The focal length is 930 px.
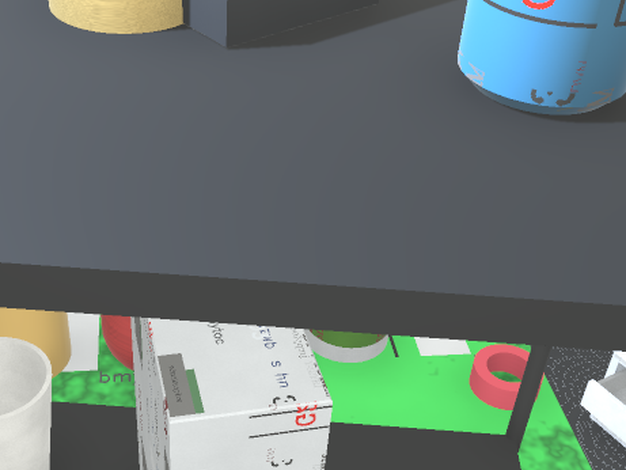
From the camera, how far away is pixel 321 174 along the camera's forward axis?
302 mm

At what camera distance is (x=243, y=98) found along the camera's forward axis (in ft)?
1.12

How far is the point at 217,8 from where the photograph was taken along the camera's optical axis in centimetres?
37.0

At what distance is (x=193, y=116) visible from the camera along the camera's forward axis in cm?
32.8

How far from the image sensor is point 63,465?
1.904 ft

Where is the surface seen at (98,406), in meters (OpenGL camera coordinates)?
(-0.147, -0.117, -0.625)

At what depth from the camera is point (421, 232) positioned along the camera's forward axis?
0.28 m

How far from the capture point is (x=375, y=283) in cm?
25.7

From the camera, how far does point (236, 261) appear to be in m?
0.26

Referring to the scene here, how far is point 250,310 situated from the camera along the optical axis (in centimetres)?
26.0
